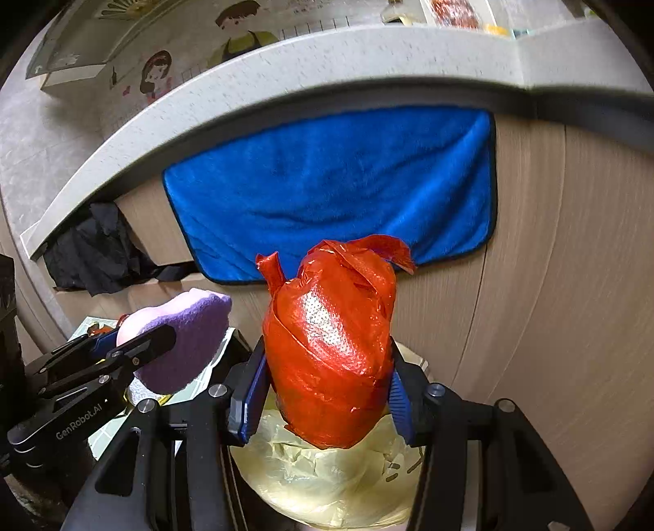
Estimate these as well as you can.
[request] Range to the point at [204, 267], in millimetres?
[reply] 300 millimetres
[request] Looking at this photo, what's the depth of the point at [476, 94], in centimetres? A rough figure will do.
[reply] 15 centimetres
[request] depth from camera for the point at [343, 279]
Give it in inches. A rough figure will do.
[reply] 4 inches
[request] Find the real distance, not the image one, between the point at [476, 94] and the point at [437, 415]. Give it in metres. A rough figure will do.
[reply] 0.25 metres
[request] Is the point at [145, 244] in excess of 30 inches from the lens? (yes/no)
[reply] No
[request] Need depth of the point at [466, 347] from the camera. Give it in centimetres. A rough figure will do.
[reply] 33 centimetres
